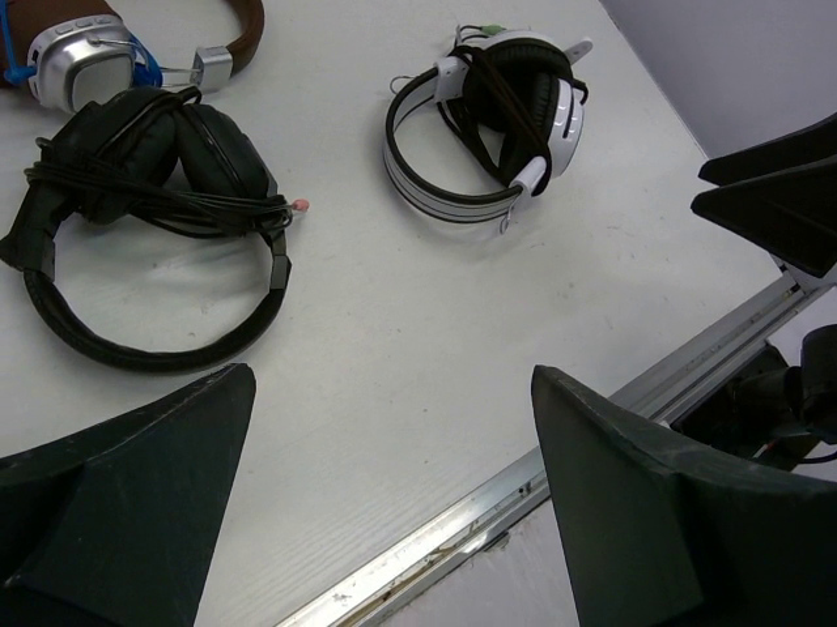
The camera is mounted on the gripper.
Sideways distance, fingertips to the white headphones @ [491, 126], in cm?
Right by 8.4 centimetres

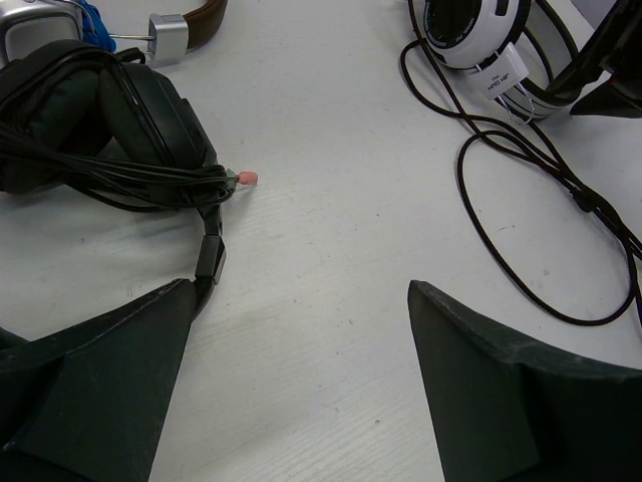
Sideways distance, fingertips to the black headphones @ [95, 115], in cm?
Left by 11.3 centimetres

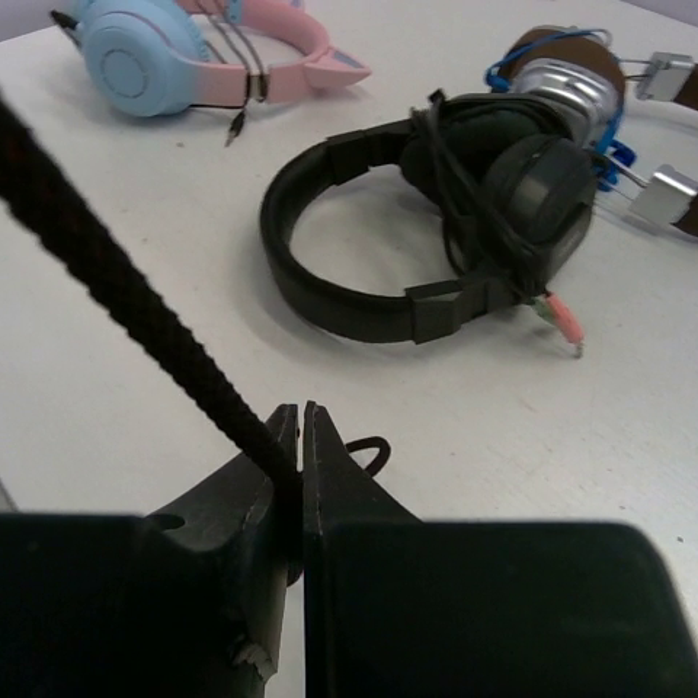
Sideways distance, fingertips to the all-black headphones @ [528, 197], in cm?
Right by 10.3 centimetres

